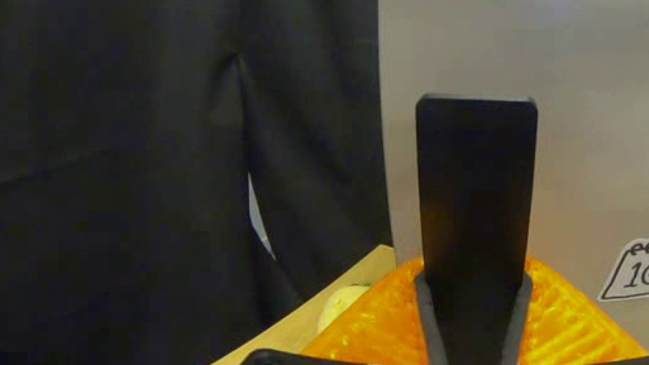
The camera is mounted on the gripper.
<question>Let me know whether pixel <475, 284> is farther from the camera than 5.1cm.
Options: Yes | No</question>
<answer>Yes</answer>
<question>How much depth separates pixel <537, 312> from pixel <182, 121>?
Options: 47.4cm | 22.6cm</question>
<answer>47.4cm</answer>
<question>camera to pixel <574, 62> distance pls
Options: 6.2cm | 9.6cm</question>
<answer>9.6cm</answer>
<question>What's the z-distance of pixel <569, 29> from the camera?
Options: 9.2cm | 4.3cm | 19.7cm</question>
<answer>9.2cm</answer>
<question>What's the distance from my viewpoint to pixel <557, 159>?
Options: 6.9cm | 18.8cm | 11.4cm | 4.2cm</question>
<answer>11.4cm</answer>
